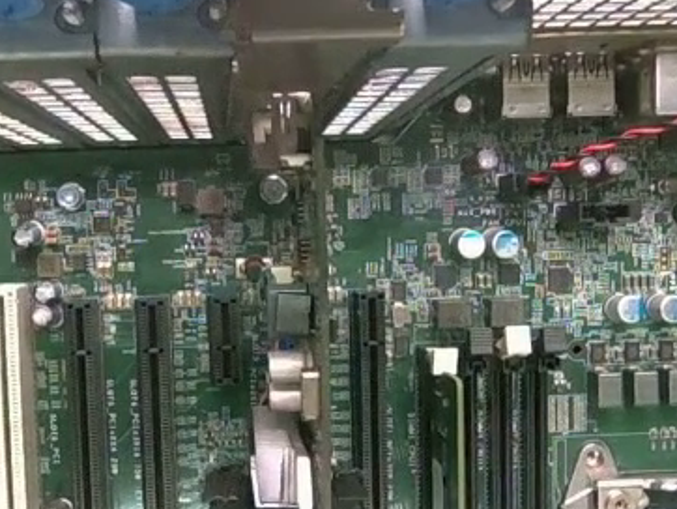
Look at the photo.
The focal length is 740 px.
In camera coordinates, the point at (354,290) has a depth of 21.4cm.
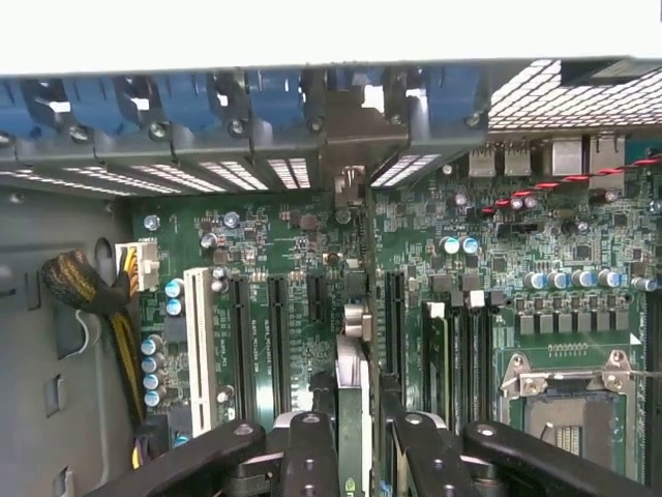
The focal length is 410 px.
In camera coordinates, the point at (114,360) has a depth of 20.3cm.
